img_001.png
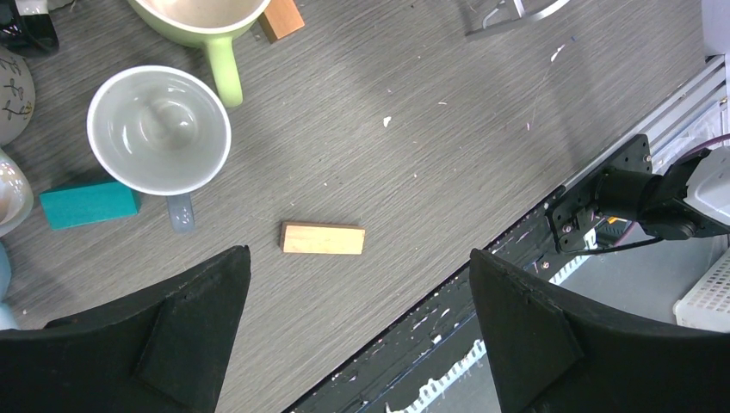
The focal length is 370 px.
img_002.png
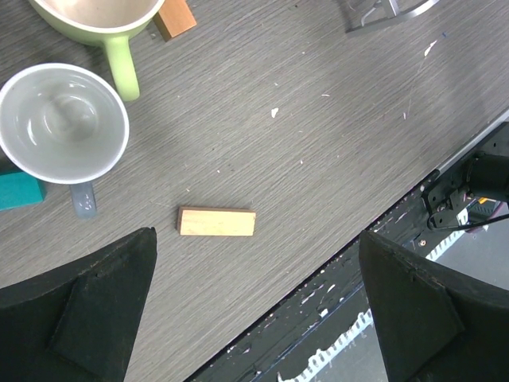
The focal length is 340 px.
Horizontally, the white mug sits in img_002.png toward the left.
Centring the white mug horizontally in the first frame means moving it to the right.
